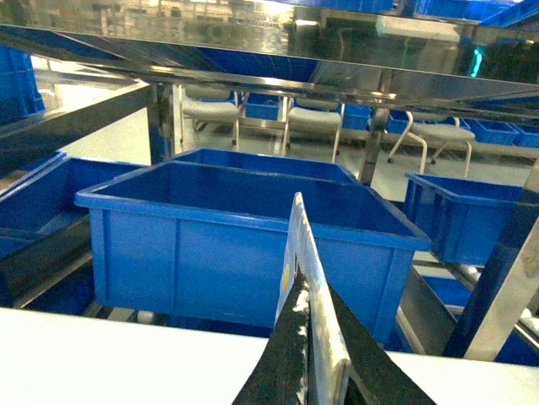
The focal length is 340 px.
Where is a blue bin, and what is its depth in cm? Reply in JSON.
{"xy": [301, 168], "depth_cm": 106.2}
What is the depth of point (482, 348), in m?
0.410
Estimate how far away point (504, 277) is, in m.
0.361
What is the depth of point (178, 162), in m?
0.795
